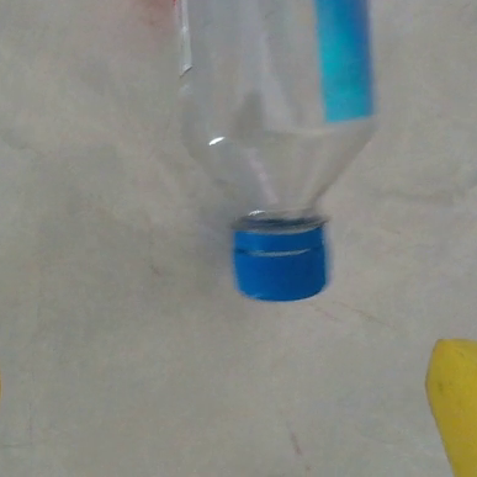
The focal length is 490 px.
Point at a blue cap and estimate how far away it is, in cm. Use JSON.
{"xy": [280, 261], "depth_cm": 15.8}
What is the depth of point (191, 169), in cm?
17.7
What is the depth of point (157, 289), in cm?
17.4
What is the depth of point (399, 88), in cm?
19.9
